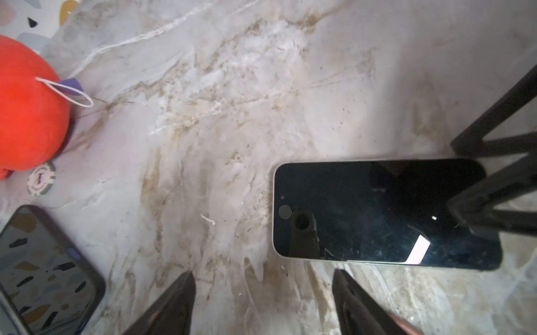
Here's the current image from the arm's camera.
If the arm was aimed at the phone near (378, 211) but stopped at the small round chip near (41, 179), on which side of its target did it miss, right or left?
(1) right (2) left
2

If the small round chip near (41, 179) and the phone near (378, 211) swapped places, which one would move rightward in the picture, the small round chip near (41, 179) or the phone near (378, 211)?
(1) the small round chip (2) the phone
1

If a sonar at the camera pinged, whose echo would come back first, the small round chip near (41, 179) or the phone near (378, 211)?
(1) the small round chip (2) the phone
2

